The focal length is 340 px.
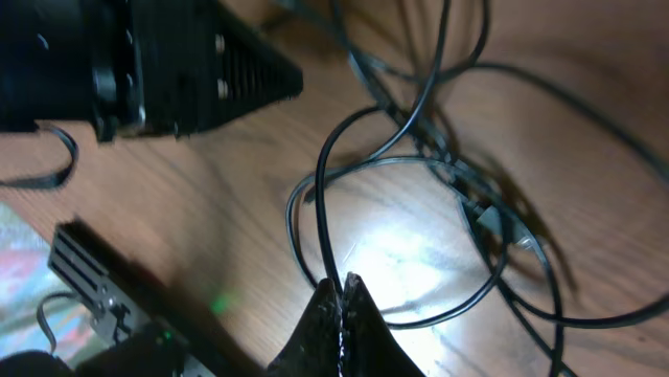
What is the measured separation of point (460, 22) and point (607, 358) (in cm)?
22.0

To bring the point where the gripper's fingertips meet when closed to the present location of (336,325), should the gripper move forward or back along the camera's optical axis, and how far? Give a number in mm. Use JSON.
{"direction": "back", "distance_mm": 22}

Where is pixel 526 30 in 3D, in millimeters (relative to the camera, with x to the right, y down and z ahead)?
(115, -92, 198)

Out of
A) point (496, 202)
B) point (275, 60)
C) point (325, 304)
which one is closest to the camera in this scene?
point (325, 304)

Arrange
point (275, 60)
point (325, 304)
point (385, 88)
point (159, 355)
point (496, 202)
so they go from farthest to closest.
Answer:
point (159, 355) > point (385, 88) > point (496, 202) > point (275, 60) > point (325, 304)

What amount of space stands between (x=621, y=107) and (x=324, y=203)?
18.9cm

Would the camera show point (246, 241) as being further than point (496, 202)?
Yes

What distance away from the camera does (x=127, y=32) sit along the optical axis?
128 millimetres

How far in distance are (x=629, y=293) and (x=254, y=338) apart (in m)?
0.28

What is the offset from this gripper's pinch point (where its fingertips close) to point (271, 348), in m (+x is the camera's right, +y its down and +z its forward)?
(-0.053, 0.108, 0.205)

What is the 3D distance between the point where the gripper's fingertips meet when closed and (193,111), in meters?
0.10

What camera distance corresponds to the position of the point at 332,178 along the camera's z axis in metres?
0.26

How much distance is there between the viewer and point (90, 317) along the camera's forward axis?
0.36 m

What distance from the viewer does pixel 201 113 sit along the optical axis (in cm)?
14.6

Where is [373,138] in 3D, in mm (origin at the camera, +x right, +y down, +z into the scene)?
(30, -35, 243)

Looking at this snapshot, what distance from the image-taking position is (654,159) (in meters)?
0.18

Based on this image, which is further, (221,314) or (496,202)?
(221,314)

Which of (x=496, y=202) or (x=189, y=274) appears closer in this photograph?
(x=496, y=202)

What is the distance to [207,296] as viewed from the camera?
32.6cm

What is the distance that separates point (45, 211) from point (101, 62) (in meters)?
0.43

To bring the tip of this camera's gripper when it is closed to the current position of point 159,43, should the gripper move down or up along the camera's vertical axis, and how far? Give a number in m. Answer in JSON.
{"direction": "up", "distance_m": 0.089}

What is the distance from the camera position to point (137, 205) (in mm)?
357

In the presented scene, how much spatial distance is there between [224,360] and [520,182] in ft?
0.96

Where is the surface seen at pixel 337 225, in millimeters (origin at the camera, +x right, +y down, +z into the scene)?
(4, 30, 262)

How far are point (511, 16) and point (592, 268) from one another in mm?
156

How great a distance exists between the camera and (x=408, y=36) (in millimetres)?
227

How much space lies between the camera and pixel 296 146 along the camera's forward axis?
270 mm
